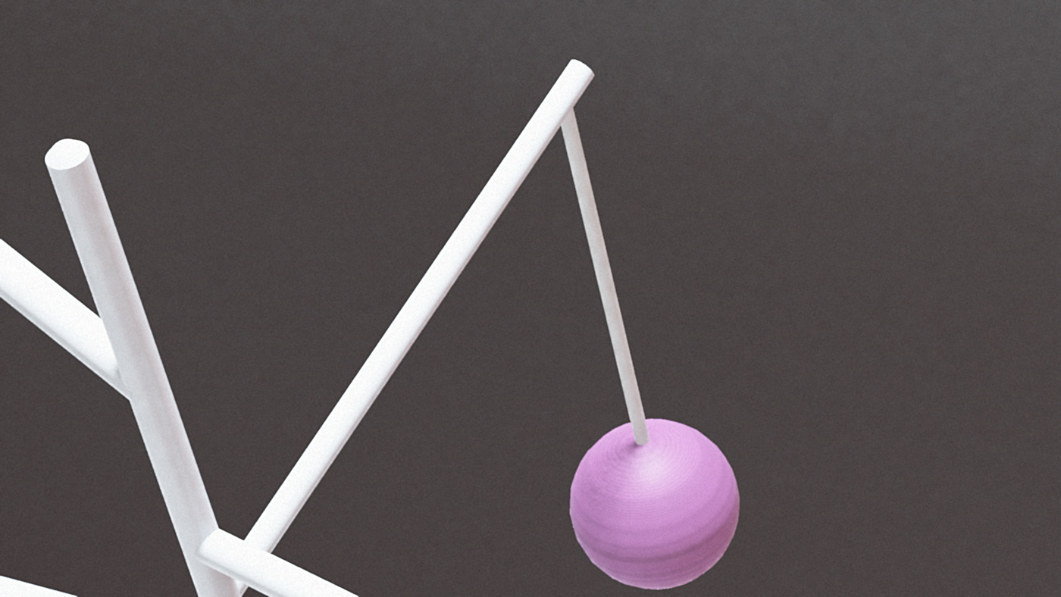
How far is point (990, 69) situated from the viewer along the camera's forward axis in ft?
4.19

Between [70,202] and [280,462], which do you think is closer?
[70,202]

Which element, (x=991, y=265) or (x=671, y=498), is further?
(x=991, y=265)

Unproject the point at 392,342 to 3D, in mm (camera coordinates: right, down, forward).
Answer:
(-31, 10, 845)

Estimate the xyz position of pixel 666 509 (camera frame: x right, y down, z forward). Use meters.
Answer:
(0.034, 0.052, 0.927)

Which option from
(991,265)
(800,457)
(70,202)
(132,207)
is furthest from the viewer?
(132,207)

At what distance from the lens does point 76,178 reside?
2.454 feet

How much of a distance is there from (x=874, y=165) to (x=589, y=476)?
0.42 m

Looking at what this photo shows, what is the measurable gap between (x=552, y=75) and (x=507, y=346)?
0.16 meters

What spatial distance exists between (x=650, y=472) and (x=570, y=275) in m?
0.53

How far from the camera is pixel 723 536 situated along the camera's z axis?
0.94 m

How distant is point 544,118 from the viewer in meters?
0.86

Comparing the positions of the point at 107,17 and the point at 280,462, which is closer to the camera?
the point at 107,17

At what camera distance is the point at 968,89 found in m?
1.29

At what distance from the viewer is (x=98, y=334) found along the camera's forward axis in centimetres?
79.0

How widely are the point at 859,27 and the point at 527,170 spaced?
45.4cm

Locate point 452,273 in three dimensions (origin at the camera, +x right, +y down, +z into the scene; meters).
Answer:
(-0.018, -0.006, 0.850)

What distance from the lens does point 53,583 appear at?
70.52 inches

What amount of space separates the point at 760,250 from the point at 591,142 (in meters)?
0.07

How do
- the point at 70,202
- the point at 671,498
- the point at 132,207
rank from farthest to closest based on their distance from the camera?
the point at 132,207 > the point at 671,498 > the point at 70,202

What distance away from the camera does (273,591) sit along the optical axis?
31.51 inches

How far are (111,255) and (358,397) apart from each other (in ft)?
0.32

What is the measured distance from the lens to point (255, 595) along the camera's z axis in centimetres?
171.4
